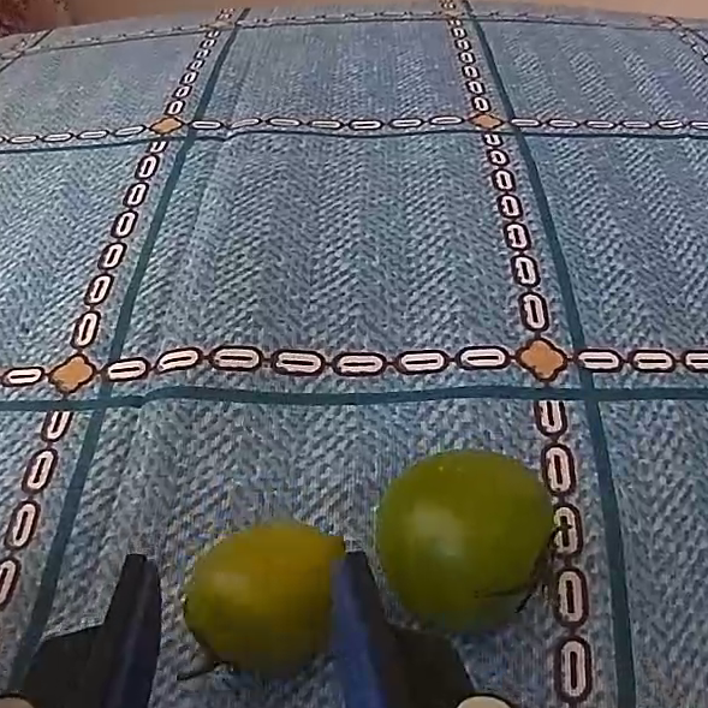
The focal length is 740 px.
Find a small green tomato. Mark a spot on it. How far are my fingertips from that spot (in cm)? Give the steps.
Where the fingertips would meet: pixel (251, 590), depth ≈ 12.9 cm
Small green tomato: pixel (262, 599), depth ≈ 11.6 cm
Ahead = object depth - fingertip depth = 11.6 - 12.9 = -1.3 cm
Right of the fingertips ≈ 0.2 cm
Down from the fingertips ≈ -0.2 cm
Total distance = √(ahead² + right² + down²) = √((-1.3)² + 0.2² + (-0.2)²) = 1.3 cm
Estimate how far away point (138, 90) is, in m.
0.32
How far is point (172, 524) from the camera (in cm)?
16.5
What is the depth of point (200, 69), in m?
0.32
